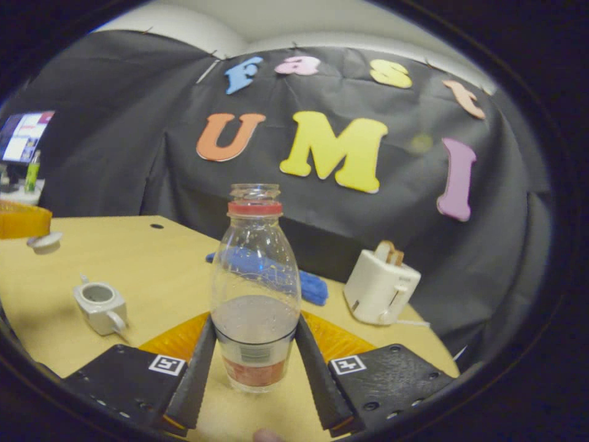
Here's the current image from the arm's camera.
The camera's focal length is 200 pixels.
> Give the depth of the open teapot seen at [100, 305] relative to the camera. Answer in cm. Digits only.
12.0
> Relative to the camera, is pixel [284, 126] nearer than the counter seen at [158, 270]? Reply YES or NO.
NO.
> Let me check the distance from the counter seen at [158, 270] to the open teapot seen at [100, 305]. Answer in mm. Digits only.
273
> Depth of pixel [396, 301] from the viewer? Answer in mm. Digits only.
379
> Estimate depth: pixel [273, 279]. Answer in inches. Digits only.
3.9
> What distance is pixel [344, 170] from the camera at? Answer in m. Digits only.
0.659
